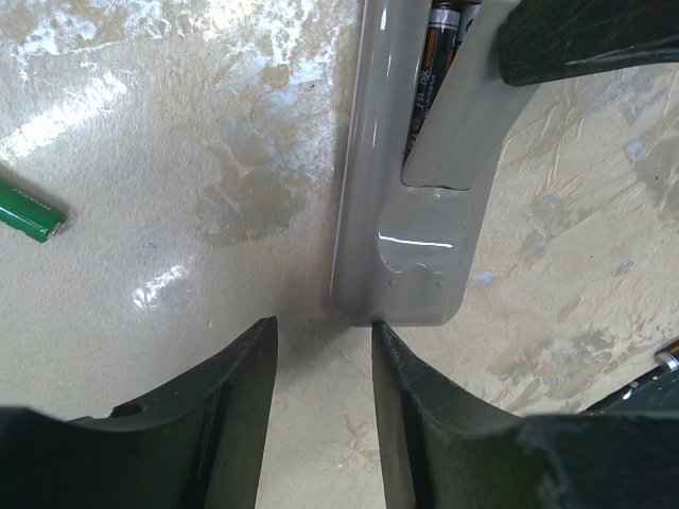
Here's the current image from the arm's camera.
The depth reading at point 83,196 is 5.0 inches.
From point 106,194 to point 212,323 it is 2.2 inches.
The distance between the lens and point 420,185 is 4.9 inches.
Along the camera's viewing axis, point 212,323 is 6.0 inches out.
